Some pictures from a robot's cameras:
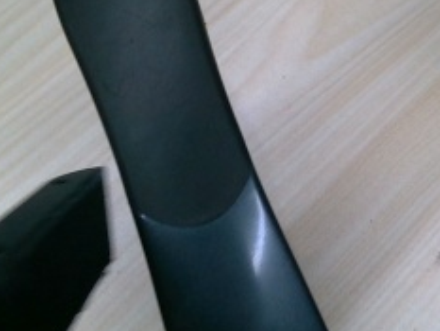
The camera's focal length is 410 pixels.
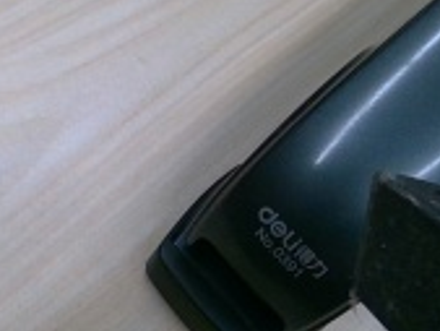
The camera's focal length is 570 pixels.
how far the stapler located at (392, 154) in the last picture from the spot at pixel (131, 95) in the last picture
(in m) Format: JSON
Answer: {"estimate_m": 0.090}
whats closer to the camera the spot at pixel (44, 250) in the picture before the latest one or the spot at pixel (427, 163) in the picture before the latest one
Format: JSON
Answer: {"estimate": "spot at pixel (44, 250) in the picture before the latest one"}
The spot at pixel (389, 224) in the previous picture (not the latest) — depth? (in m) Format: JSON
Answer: {"estimate_m": 0.173}
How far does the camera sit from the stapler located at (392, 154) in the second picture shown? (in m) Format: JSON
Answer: {"estimate_m": 0.152}
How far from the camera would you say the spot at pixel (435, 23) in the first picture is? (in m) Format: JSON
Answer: {"estimate_m": 0.208}
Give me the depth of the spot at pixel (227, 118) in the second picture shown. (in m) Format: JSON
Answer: {"estimate_m": 0.206}
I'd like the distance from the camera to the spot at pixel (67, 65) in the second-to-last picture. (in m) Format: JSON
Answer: {"estimate_m": 0.219}
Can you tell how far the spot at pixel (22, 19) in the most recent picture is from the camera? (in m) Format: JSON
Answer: {"estimate_m": 0.200}
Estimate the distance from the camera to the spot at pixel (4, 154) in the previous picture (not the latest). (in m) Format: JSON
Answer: {"estimate_m": 0.203}
